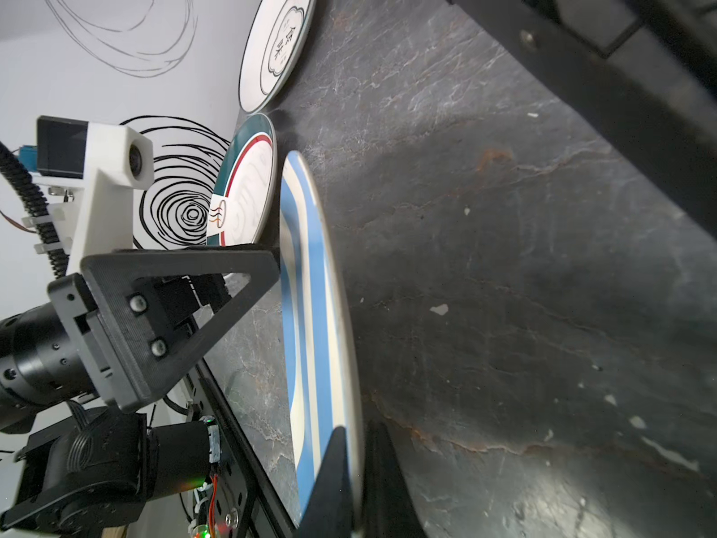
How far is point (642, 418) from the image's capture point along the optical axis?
0.350 ft

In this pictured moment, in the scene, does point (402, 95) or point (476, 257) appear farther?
point (402, 95)

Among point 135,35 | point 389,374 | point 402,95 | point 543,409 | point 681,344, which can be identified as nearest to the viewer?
point 681,344

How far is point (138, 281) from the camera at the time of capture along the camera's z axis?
0.138m

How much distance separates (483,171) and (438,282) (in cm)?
6.3

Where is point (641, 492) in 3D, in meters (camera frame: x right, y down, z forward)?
(0.097, 0.072, 0.104)

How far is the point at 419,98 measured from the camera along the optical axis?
8.23 inches

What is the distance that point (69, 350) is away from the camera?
0.531 feet

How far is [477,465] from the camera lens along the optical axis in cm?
14.4

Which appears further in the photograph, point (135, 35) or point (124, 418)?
point (135, 35)

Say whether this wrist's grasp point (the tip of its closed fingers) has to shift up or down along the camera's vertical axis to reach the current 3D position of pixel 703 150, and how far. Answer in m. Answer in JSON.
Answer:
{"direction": "up", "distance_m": 0.071}

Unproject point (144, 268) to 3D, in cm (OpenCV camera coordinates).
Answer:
(-9.8, 0.0, 13.6)

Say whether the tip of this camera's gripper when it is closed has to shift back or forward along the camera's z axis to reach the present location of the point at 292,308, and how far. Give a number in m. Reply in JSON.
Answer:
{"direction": "forward", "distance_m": 0.063}

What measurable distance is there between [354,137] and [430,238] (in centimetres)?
12.3

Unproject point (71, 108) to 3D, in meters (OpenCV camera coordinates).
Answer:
(-0.420, -0.220, 0.436)

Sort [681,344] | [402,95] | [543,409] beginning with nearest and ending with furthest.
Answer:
[681,344], [543,409], [402,95]

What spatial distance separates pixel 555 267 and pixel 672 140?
0.251ft

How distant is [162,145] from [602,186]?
1.993 ft

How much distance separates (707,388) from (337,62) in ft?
1.088

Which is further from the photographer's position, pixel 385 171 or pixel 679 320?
pixel 385 171

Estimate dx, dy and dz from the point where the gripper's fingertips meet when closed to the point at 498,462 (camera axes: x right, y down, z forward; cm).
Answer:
(6.5, 3.3, 4.3)

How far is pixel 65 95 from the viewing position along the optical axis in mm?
430

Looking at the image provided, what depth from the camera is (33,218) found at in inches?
6.65

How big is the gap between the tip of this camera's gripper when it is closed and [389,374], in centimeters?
9.9

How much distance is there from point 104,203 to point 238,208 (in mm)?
252

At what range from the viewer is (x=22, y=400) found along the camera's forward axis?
16.5 cm

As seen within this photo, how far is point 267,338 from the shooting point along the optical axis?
0.312 meters
